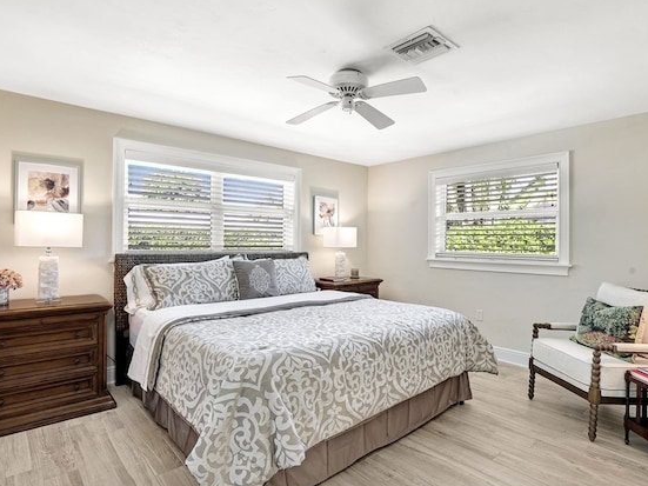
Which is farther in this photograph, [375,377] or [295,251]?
[295,251]

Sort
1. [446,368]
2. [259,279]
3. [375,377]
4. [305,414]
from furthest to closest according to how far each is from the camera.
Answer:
1. [259,279]
2. [446,368]
3. [375,377]
4. [305,414]

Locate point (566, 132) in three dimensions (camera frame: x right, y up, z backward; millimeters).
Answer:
(2354, 1071, -3572)

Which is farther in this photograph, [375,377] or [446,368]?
[446,368]

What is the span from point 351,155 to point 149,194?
97.2 inches

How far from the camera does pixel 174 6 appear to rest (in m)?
1.87

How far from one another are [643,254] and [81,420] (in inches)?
182

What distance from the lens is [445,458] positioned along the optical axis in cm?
215

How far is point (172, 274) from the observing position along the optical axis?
10.2 ft

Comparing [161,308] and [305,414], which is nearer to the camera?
[305,414]

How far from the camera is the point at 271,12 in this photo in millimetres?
1896

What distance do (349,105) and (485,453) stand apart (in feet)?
7.83

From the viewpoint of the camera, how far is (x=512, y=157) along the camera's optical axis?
13.0 ft

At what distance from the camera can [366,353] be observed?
82.7 inches

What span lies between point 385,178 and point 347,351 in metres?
3.63

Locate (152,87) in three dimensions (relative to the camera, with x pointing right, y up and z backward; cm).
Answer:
(-128, 116, -283)

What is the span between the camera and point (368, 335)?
220 cm

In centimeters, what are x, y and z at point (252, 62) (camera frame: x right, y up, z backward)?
(-46, 116, -243)

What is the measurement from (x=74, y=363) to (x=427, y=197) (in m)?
3.97

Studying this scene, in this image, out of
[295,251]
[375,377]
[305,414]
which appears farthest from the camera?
[295,251]

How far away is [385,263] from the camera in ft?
17.1

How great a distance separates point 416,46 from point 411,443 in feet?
7.92

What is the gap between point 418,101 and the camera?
3.02 meters
